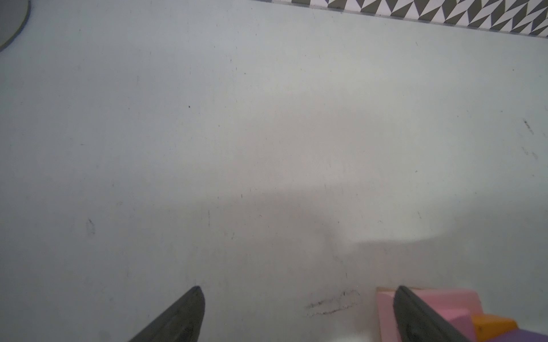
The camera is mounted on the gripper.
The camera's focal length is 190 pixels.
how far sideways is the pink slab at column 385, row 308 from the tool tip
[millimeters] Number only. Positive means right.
56
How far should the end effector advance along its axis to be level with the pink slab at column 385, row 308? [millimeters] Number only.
12
